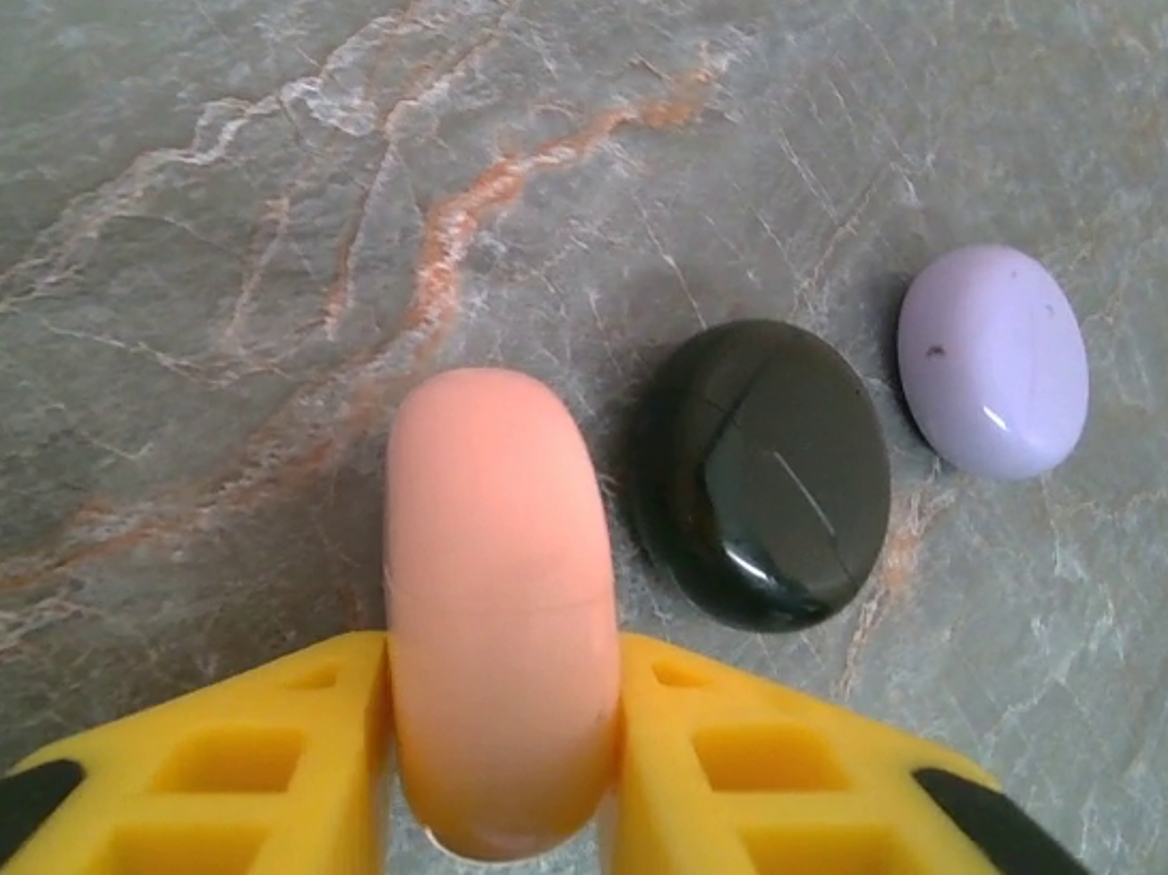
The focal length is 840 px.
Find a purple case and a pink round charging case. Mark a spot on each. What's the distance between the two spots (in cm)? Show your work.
Purple case: at (991, 362), depth ~ 16.2 cm
Pink round charging case: at (499, 576), depth ~ 6.8 cm
Gap in the image plane ~ 9.9 cm
Depth gap = 16.2 - 6.8 = 9.4 cm
Distance = sqrt(gap in the image plane**2 + depth gap**2) = sqrt(9.9**2 + 9.4**2) = 13.7 cm
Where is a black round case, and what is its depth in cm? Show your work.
Location: (764, 473)
Opposite edges: (758, 321), (758, 630)
Span in the image = 630 - 321 = 309 px
True span ~ 4.7 cm
Depth = focal length * true span / span in the image = 840 * 4.7 / 309 = 12.8 cm
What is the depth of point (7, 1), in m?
0.098
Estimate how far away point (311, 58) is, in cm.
11.8
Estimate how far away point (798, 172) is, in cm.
17.1
